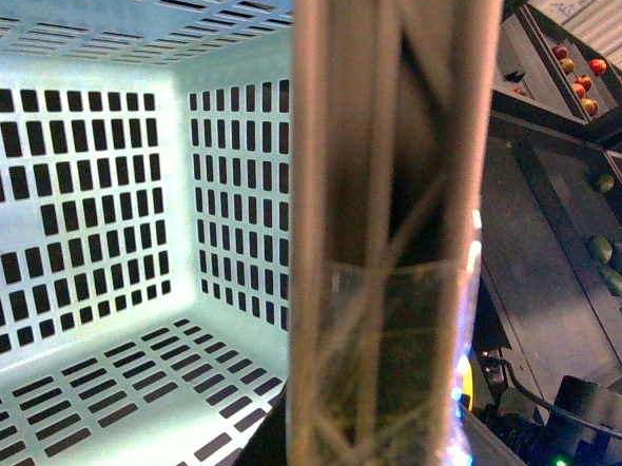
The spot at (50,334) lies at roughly 292 mm from the camera.
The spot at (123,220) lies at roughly 316 mm from the camera.
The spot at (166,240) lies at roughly 349 mm from the camera.
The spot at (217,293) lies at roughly 352 mm from the camera.
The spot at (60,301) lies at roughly 295 mm from the camera.
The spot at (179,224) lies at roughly 349 mm from the camera.
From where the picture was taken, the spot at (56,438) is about 233 mm away.
